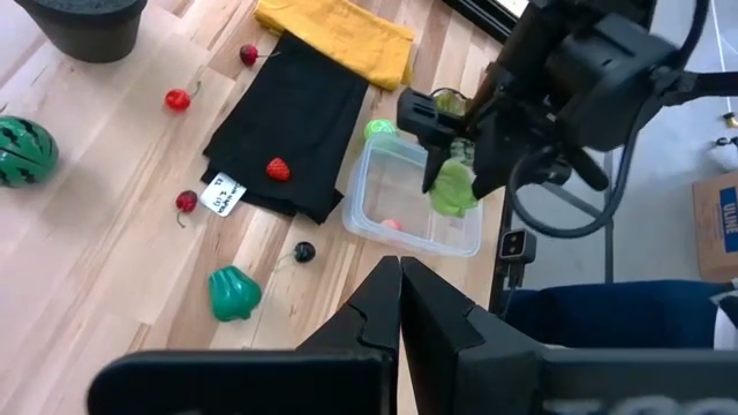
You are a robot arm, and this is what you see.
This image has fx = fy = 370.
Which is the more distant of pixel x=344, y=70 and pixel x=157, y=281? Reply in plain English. It would be pixel x=344, y=70.
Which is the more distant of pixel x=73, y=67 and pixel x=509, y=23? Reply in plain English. It would be pixel x=509, y=23.
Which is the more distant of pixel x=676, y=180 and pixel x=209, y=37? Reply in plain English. It would be pixel x=676, y=180.
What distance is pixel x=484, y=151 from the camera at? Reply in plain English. Roughly 34.1 cm from the viewpoint.
